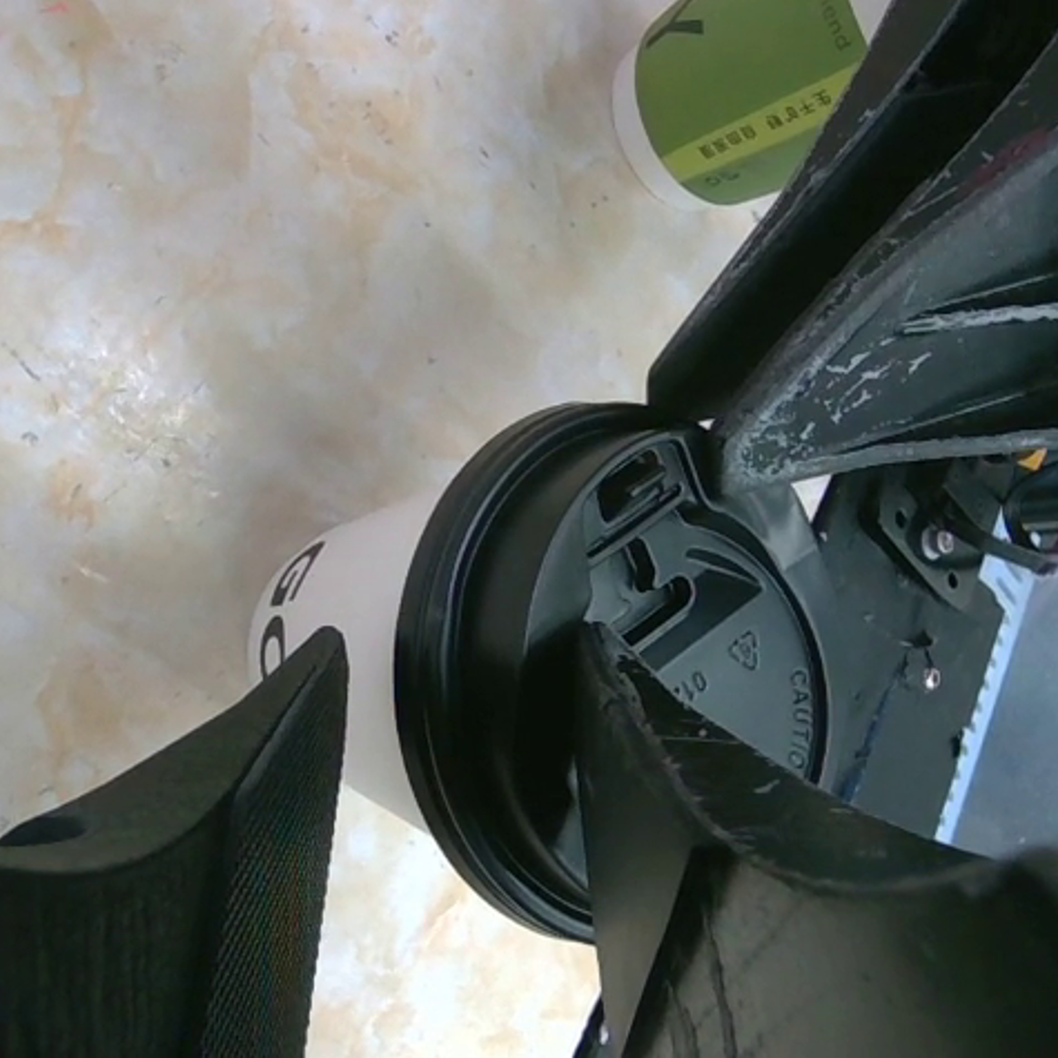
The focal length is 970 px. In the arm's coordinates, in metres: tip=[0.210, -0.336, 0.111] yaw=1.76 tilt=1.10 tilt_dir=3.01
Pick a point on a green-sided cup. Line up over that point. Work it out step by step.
Green-sided cup: pixel (738, 65)
Spot straight below the gripper: (456, 648)
Offset right in the image ≈ 0.120 m
Offset up in the image ≈ 0.163 m
Image right, in the arm's axes = (cos(yaw), sin(yaw)) = (cos(1.76), sin(1.76)) = (-0.188, 0.982)
Image up, in the arm's axes = (-sin(yaw), cos(yaw)) = (-0.982, -0.188)
Move = offset right * image right + offset up * image up = 0.120 * (-0.188, 0.982) + 0.163 * (-0.982, -0.188) = (-0.183, 0.087) m
New position = tip + move = (0.210, -0.336) + (-0.183, 0.087) = (0.027, -0.249) m
Distance to move = sqrt((-0.183)^2 + 0.087^2) = 0.203 m
Already lined up (within 0.02 m)? 0.203 >= 0.02, so no
